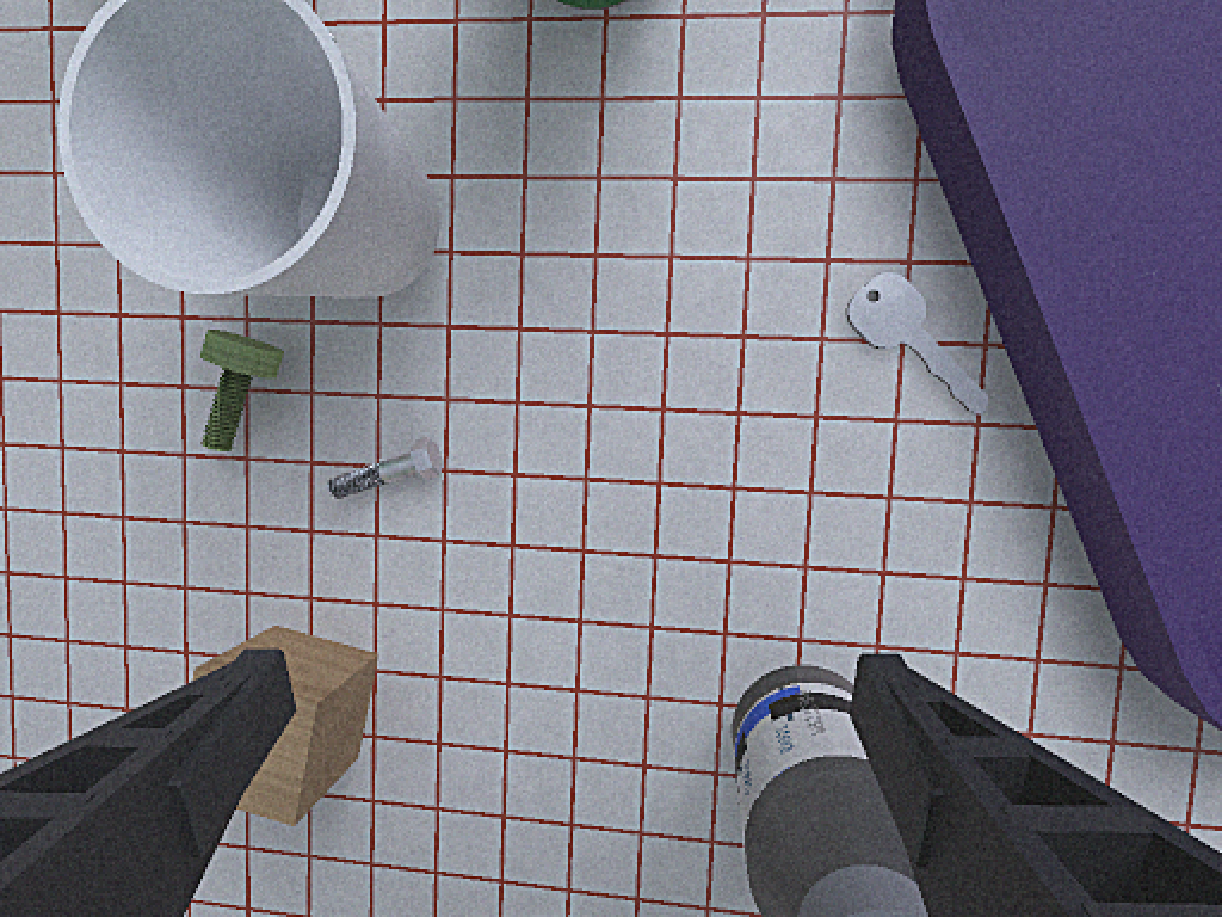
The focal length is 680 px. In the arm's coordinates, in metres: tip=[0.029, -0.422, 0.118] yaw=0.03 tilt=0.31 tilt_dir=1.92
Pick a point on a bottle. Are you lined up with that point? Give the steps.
Bottle: pixel (815, 803)
Spot straight below the gripper: (630, 544)
Gap right in the picture ≈ 0.051 m
Gap up in the picture ≈ -0.045 m
Picture right, in the arm's axes = (cos(yaw), sin(yaw)) = (cos(0.03), sin(0.03)) = (1.000, 0.030)
Picture up, in the arm's axes = (-sin(yaw), cos(yaw)) = (-0.030, 1.000)
Move = gap right × picture right + gap up × picture up = 0.051 × (1.000, 0.030) + (-0.045) × (-0.030, 1.000) = (0.052, -0.043) m
Target = tip + move = (0.029, -0.422) + (0.052, -0.043) = (0.081, -0.465) m
Distance to move = √(0.052² + (-0.043)²) = 0.067 m
Lined up (within 0.02 m)? 0.067 ≥ 0.02, so no
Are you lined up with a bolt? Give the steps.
Bolt: pixel (390, 469)
Spot straight below the gripper: (630, 544)
Gap right in the picture ≈ -0.082 m
Gap up in the picture ≈ 0.026 m
Picture right, in the arm's axes = (cos(yaw), sin(yaw)) = (cos(0.03), sin(0.03)) = (1.000, 0.030)
Picture up, in the arm's axes = (-sin(yaw), cos(yaw)) = (-0.030, 1.000)
Move = gap right × picture right + gap up × picture up = -0.082 × (1.000, 0.030) + 0.026 × (-0.030, 1.000) = (-0.083, 0.024) m
Target = tip + move = (0.029, -0.422) + (-0.083, 0.024) = (-0.054, -0.398) m
Distance to move = √((-0.083)² + 0.024²) = 0.086 m
Lined up (within 0.02 m)? 0.086 ≥ 0.02, so no
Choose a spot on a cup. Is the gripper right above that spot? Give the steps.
Cup: pixel (239, 154)
Spot straight below the gripper: (630, 544)
Gap right in the picture ≈ -0.116 m
Gap up in the picture ≈ 0.125 m
Picture right, in the arm's axes = (cos(yaw), sin(yaw)) = (cos(0.03), sin(0.03)) = (1.000, 0.030)
Picture up, in the arm's axes = (-sin(yaw), cos(yaw)) = (-0.030, 1.000)
Move = gap right × picture right + gap up × picture up = -0.116 × (1.000, 0.030) + 0.125 × (-0.030, 1.000) = (-0.120, 0.122) m
Target = tip + move = (0.029, -0.422) + (-0.120, 0.122) = (-0.091, -0.300) m
Distance to move = √((-0.120)² + 0.122²) = 0.171 m
Lined up (within 0.02 m)? 0.171 ≥ 0.02, so no
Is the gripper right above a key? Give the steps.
Key: pixel (905, 328)
Spot straight below the gripper: (630, 544)
Gap right in the picture ≈ 0.087 m
Gap up in the picture ≈ 0.072 m
Picture right, in the arm's axes = (cos(yaw), sin(yaw)) = (cos(0.03), sin(0.03)) = (1.000, 0.030)
Picture up, in the arm's axes = (-sin(yaw), cos(yaw)) = (-0.030, 1.000)
Move = gap right × picture right + gap up × picture up = 0.087 × (1.000, 0.030) + 0.072 × (-0.030, 1.000) = (0.085, 0.075) m
Target = tip + move = (0.029, -0.422) + (0.085, 0.075) = (0.114, -0.347) m
Distance to move = √(0.085² + 0.075²) = 0.113 m
Lined up (within 0.02 m)? 0.113 ≥ 0.02, so no
